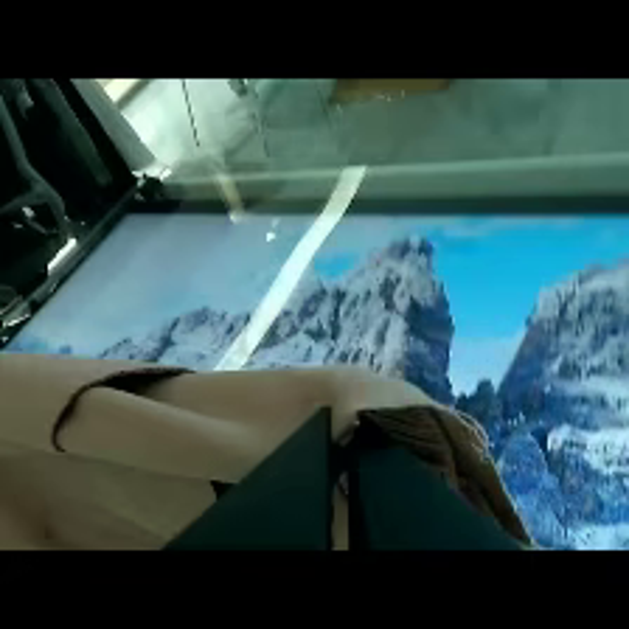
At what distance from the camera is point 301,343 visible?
0.794 metres

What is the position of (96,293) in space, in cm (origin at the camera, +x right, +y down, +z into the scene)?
(-28.5, -9.0, 103.8)

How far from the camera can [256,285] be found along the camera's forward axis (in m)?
0.916

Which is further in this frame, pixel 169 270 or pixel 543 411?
pixel 169 270

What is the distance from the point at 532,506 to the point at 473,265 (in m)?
0.337

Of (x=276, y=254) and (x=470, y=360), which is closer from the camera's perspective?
(x=470, y=360)

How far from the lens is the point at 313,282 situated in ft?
2.858

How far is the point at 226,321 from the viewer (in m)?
0.880

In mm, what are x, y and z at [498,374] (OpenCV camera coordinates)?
(233, 27, 668)

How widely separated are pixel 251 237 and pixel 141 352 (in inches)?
10.27

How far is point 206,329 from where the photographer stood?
88.1 cm

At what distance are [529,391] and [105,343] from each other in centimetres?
57.9

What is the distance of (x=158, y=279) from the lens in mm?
1010

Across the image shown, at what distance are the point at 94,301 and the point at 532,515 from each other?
72.3 cm

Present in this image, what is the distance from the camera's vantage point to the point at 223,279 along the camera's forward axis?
95.4 cm

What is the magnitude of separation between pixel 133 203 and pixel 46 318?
309 mm

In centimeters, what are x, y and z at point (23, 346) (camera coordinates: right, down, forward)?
(-38.3, -0.4, 98.9)

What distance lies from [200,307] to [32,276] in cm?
37.2

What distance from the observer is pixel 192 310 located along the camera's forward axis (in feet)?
3.026

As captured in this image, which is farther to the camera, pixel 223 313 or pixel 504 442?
pixel 223 313

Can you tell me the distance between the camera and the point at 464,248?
2.687 ft
